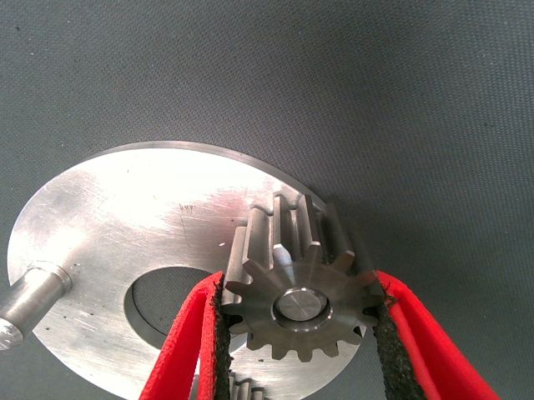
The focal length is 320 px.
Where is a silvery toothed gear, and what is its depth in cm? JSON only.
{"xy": [299, 297], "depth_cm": 8.1}
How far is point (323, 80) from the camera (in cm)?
8.3
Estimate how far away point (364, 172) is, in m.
0.095
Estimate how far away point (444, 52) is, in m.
0.079
